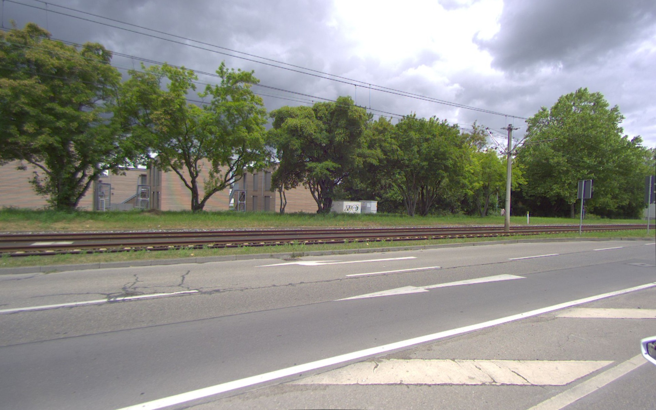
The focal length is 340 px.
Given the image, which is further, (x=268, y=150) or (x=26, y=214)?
(x=268, y=150)

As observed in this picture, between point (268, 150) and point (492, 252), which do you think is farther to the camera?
point (268, 150)

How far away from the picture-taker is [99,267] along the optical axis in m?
7.35

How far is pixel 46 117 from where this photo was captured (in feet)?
47.5

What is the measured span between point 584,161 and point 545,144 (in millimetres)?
5087

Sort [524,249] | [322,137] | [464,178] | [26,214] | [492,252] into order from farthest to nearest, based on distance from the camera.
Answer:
[464,178] → [322,137] → [26,214] → [524,249] → [492,252]

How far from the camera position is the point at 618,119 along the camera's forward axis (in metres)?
45.7

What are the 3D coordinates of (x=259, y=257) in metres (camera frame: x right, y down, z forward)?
(-1.90, 1.30, 9.03)

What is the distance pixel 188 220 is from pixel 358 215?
12.0 m

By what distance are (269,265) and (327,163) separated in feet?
45.0

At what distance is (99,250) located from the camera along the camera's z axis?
931cm

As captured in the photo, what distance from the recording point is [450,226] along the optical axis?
2297cm

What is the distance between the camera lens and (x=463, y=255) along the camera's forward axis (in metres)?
10.5

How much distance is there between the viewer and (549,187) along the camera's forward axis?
46.9 metres

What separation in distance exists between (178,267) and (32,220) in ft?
38.2

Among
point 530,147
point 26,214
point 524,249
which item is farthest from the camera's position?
point 530,147

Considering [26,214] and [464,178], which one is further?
[464,178]

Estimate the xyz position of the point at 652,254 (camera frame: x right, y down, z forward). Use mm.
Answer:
(11333, 1586, 11852)

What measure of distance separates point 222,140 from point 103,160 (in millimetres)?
6079

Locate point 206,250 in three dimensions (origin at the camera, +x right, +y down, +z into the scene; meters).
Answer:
(-3.43, 1.14, 9.31)

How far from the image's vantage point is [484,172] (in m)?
32.7

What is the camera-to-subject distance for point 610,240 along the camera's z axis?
1660 centimetres

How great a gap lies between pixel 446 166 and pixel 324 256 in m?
21.4
